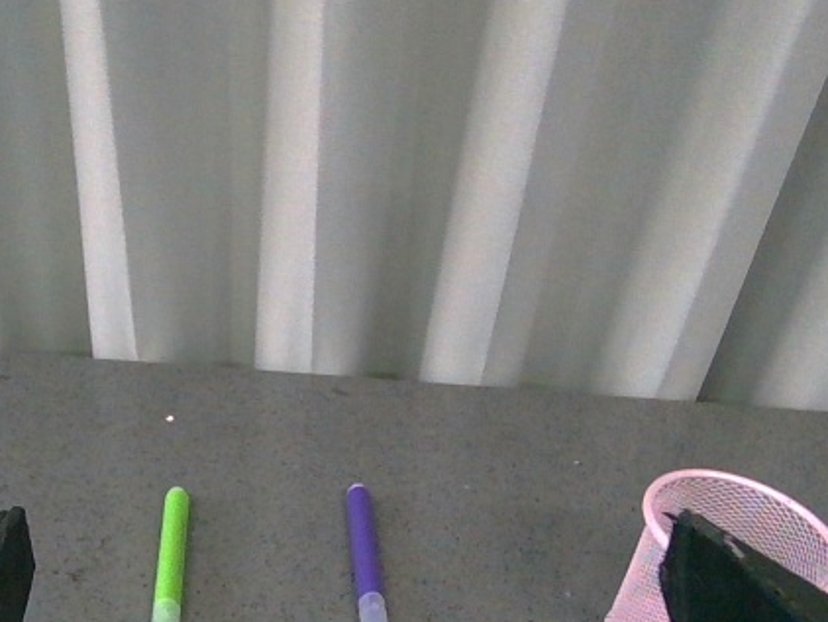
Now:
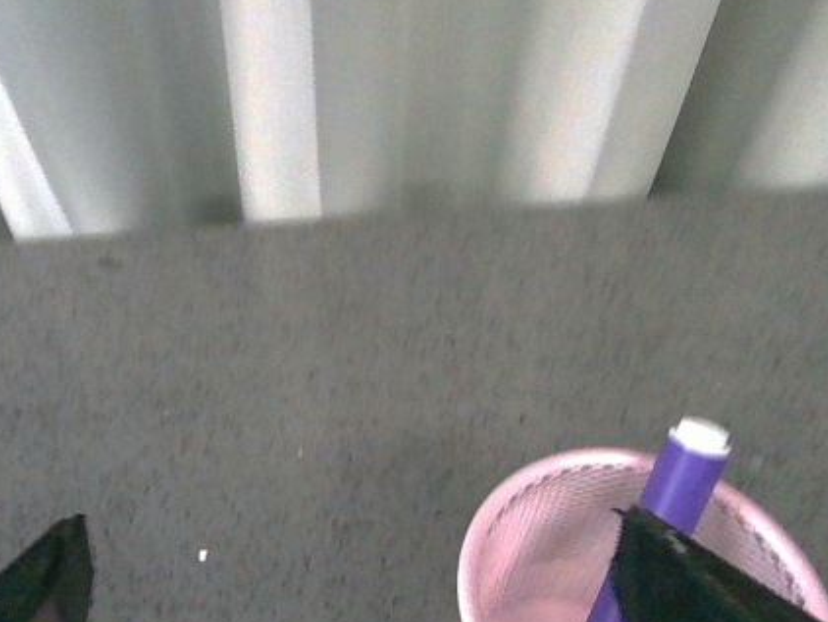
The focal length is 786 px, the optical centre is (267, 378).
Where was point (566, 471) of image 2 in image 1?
[697, 480]
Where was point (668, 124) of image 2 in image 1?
[713, 352]
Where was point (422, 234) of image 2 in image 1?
[549, 402]
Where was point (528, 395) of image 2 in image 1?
[635, 498]
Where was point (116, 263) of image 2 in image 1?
[344, 393]
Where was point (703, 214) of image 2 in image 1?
[736, 415]
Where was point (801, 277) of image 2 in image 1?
[805, 457]
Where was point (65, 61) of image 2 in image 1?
[349, 259]
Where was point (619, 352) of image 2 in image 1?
hidden
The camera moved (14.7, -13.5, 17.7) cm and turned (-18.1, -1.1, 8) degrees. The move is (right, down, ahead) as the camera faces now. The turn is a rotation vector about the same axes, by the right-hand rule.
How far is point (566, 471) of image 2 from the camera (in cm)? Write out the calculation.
Same point in image 1: (697, 480)
Lens distortion: small
Without the rotation = (697, 480) rotated by (18.1, 1.1, -8) degrees = (719, 165)
Shift in y = 165 - 471 = -306 px
Pixels from centre = 165 - 378 = -213 px
Depth = (focal length * move down - pixels from centre * move ahead) / shift = (786 * (-13.5) - (-213) * 17.7) / (-306) = (-10611 - (-3770.1)) / (-306) = -6840.9 / (-306) = 22.4 cm
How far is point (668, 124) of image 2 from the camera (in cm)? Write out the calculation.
Same point in image 1: (713, 352)
Lens distortion: small
Without the rotation = (713, 352) rotated by (18.1, 1.1, -8) degrees = (742, 20)
Shift in y = 20 - 124 = -104 px
Pixels from centre = 20 - 378 = -358 px
Depth = (focal length * move down - pixels from centre * move ahead) / shift = (786 * (-13.5) - (-358) * 17.7) / (-104) = (-10611 - (-6336.6)) / (-104) = -4274.4 / (-104) = 41.1 cm
